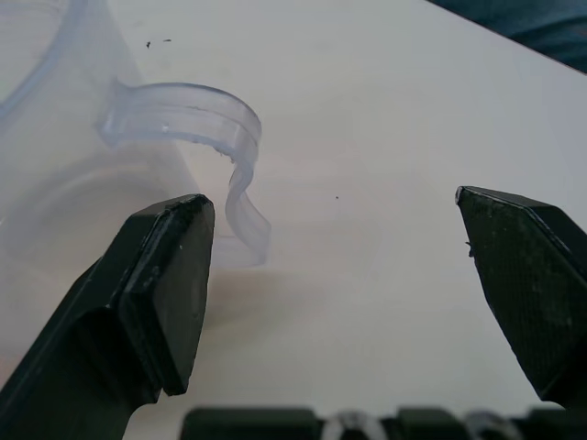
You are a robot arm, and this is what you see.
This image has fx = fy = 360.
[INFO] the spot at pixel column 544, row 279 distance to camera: 6.5cm.
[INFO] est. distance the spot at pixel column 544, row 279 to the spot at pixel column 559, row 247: 0.7cm.
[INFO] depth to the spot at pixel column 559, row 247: 6.3cm.
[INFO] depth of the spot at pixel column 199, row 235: 8.2cm.
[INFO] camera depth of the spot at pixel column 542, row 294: 6.5cm.
